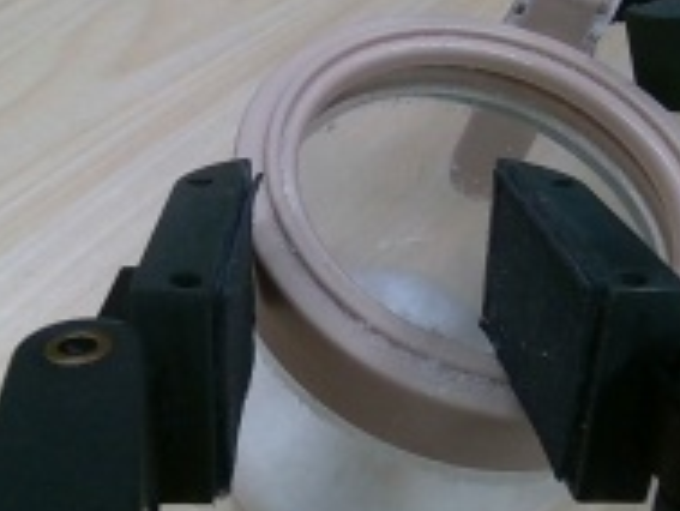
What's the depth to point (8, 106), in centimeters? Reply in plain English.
The z-distance from the camera to point (8, 106) is 23.6 centimeters.
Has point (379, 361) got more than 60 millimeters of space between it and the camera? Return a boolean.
true
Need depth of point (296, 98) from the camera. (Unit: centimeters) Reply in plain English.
Point (296, 98) is at a depth of 11.4 centimeters.
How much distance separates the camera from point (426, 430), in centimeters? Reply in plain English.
From the viewpoint of this photo, point (426, 430) is 9.4 centimeters away.
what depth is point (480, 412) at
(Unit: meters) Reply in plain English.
From where the picture was taken, point (480, 412) is about 0.092 meters away.
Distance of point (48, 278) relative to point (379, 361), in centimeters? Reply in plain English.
The straight-line distance between point (379, 361) and point (48, 278) is 13.8 centimeters.
